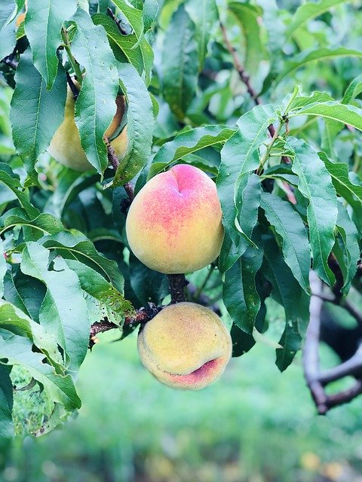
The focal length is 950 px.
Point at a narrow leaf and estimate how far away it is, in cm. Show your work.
Pixel: (317, 204)
Edge pixels: (303, 141), (330, 284)
Apparent size = √((330 - 303)² + (284 - 141)²) = 146 px
Real size ≈ 9.5 cm
Depth = focal length × real size / apparent size = 950 × 9.5 / 146 = 61.8 cm
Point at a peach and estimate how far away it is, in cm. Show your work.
Pixel: (176, 221)
Edge pixels: (164, 273), (188, 165)
Apparent size = √((188 - 164)² + (273 - 165)²) = 111 px
Real size ≈ 7.5 cm
Depth = focal length × real size / apparent size = 950 × 7.5 / 111 = 64.2 cm
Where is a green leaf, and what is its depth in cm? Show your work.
Pixel: (94, 87)
Edge pixels: (84, 10), (99, 172)
Apparent size = √((99 - 84)² + (172 - 10)²) = 163 px
Real size ≈ 10.6 cm
Depth = focal length × real size / apparent size = 950 × 10.6 / 163 = 61.8 cm
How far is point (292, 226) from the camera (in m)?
0.667
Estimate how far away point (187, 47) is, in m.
0.937
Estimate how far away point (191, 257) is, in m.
0.646
